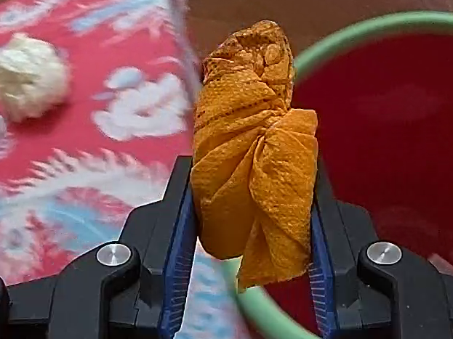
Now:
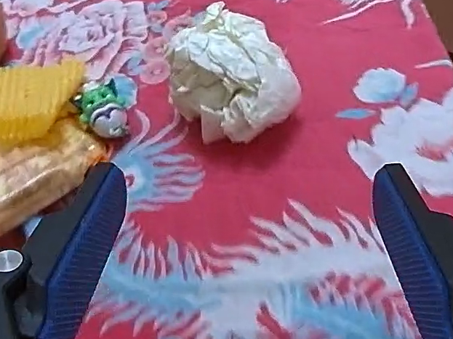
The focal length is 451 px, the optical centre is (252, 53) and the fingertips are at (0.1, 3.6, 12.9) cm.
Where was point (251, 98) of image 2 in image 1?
[32, 85]
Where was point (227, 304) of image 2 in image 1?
[14, 213]
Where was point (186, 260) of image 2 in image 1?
out of view
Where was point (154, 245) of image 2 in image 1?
out of view
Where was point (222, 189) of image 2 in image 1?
[21, 148]
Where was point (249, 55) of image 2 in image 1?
[33, 60]
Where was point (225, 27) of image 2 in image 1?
[23, 46]
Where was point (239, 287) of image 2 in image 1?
[22, 202]
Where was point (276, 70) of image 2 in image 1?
[50, 69]
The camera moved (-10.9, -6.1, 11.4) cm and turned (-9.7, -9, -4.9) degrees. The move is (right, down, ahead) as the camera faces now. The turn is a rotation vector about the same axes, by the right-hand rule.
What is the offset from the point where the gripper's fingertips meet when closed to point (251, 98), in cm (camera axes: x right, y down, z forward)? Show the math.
Same point in image 1: (32, 85)
Lens distortion: too large to triangulate
Estimated depth ≈ 20.5 cm
Right of the camera = (x - centre x) × depth / focal length = (251 - 252) × 20.5 / 451 = 0.0 cm
Down from the camera = (y - centre y) × depth / focal length = (98 - 53) × 20.5 / 451 = 2.0 cm
From the fingertips = (right, down, depth) - fingertips = (0.0, 2.0, 20.5) - (0.1, 3.6, 12.9) = (-0.1, -1.6, 7.6) cm
Would closing now pinch that exact spot? no
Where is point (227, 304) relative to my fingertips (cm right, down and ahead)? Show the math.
Same point in image 1: (14, 213)
Lens distortion: large, but it mostly cancels out here
Without the rotation = (14, 213) rotated by (9.7, 9, 4.9) degrees = (97, 108)
Shift in y = 108 - 304 = -196 px
Pixels from centre = 108 - 53 = 55 px
Depth = (focal length × move down - pixels from centre × move ahead) / shift = (451 × (-6.1) - 55 × 11.4) / (-196) = (-2751.1 - 627) / (-196) = -3378.1 / (-196) = 17.2 cm
Right of the camera ≈ -1.1 cm
Down from the camera ≈ 10.8 cm
From the fingertips = (right, down, depth) - fingertips = (-1.1, 10.8, 17.2) - (0.1, 3.6, 12.9) = (-1.2, 7.2, 4.3) cm
Would closing now pinch that exact spot? no
